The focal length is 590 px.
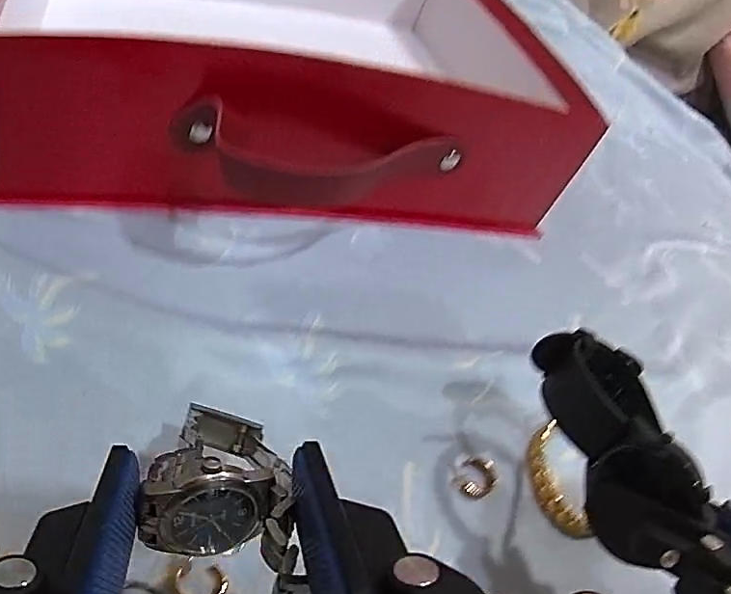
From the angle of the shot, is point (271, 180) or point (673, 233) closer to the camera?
point (271, 180)

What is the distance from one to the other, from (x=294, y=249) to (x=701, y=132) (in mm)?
654

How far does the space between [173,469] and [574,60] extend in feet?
2.097

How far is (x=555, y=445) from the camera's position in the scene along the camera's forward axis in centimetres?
26.7

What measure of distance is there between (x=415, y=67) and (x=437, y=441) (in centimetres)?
33.4

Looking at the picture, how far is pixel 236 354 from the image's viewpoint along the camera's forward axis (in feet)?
0.767

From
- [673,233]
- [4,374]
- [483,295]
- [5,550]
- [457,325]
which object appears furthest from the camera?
[673,233]

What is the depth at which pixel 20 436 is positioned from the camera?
176 mm

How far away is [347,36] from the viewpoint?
460 mm

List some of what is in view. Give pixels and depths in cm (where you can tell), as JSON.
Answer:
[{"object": "steel watch", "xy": [206, 507], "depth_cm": 11.6}, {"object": "gold ring", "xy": [199, 586]}]

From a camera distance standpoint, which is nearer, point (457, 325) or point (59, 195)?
point (59, 195)

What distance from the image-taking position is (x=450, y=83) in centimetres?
26.4

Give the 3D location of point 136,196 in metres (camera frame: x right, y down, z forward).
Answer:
(-0.108, -0.049, 0.266)

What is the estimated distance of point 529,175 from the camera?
1.087ft

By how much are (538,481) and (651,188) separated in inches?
15.41

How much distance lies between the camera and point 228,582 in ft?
0.566

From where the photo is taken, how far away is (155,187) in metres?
0.265

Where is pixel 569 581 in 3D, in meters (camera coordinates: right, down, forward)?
(0.093, 0.117, 0.222)
